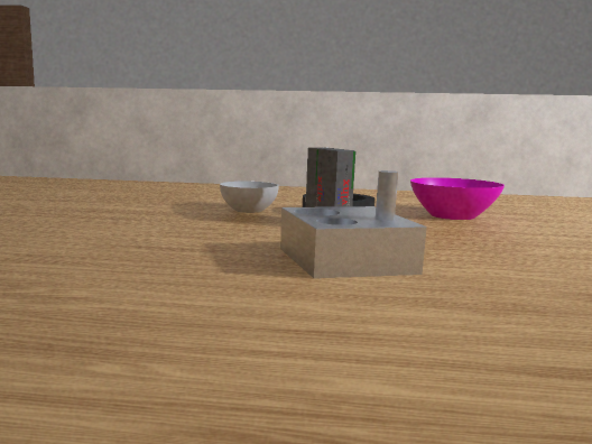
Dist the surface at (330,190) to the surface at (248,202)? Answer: 13.8 cm
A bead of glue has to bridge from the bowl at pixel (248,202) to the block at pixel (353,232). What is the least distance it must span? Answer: 20.3 cm
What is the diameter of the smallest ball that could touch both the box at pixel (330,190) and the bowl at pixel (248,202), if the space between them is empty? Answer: 6.5 cm
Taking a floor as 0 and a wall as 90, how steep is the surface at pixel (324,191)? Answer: 90 deg
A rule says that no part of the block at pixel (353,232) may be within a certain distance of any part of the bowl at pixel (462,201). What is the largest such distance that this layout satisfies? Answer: 19.9 cm
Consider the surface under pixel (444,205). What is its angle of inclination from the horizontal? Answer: 51 deg
